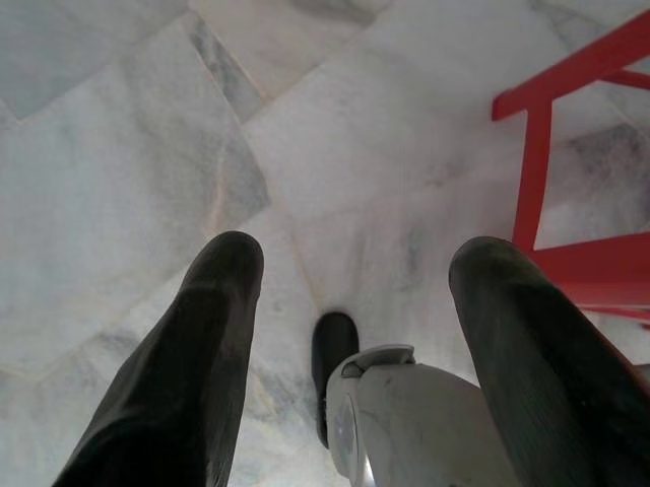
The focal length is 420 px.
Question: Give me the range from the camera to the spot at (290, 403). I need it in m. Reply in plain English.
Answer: It's 0.626 m away.

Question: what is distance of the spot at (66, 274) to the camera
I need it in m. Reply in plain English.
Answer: Its depth is about 0.627 m.

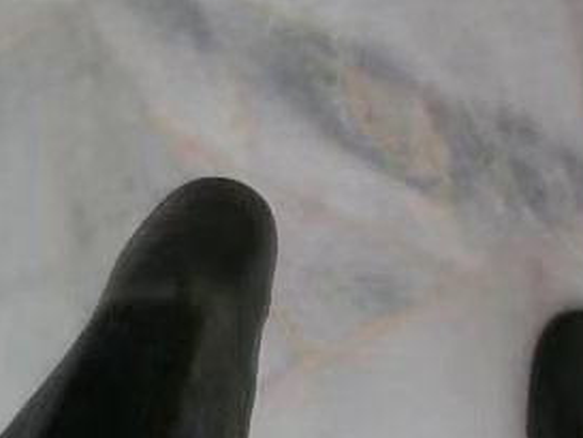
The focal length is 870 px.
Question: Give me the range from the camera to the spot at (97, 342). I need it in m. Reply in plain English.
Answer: It's 0.072 m away.

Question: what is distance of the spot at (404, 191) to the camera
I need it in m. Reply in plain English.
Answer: Its depth is about 0.639 m.

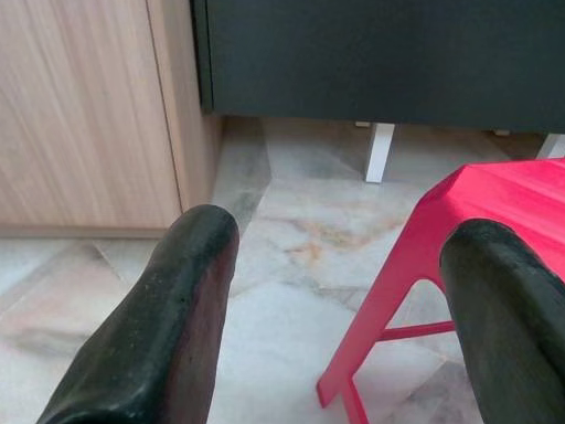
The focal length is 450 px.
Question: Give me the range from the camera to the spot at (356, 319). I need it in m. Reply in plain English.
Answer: It's 0.528 m away.

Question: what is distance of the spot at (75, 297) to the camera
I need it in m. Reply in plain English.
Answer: Its depth is about 0.796 m.

